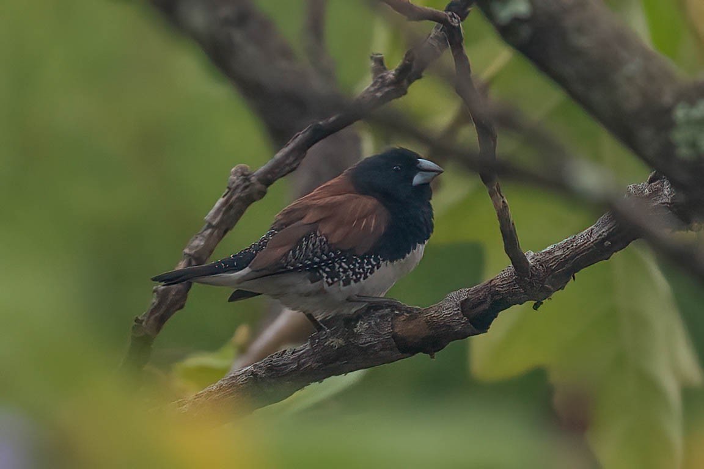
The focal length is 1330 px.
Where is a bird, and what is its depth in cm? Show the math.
Location: (336, 242)
Opposite edges: (162, 284), (441, 172)
Apparent span = √((441 − 162)² + (284 − 172)²) = 301 px
Physical span ≈ 9.2 cm
Depth = focal length × physical span ÷ apparent span = 1330 × 9.2 ÷ 301 = 40.7 cm
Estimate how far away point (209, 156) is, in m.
0.448
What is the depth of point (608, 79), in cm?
28.9
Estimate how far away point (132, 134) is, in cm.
40.2
